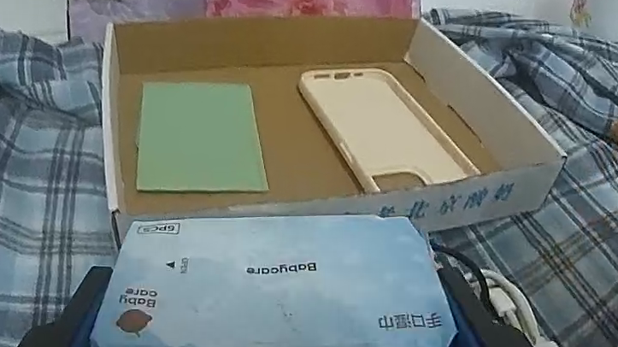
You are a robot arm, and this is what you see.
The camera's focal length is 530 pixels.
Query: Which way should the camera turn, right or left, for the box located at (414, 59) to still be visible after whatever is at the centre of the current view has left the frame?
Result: Right.
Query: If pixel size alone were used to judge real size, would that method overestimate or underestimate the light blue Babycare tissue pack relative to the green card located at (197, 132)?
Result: Overestimate.
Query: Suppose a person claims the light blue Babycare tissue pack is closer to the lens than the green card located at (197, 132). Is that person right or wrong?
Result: Right.
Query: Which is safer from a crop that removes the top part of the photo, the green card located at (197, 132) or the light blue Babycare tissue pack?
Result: The light blue Babycare tissue pack.
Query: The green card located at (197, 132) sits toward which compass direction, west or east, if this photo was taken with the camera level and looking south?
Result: East.
